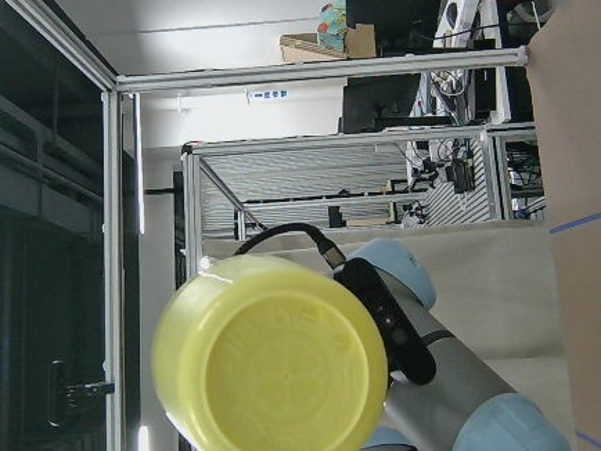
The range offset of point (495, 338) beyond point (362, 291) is 1.45 meters.
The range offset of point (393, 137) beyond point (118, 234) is 0.69 meters.
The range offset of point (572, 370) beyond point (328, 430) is 1.09 meters.
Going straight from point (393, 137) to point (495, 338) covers 0.68 meters.
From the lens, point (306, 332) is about 0.17 meters away.
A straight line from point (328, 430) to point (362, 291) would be 0.24 meters long.
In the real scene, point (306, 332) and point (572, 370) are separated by 1.24 meters, point to point.
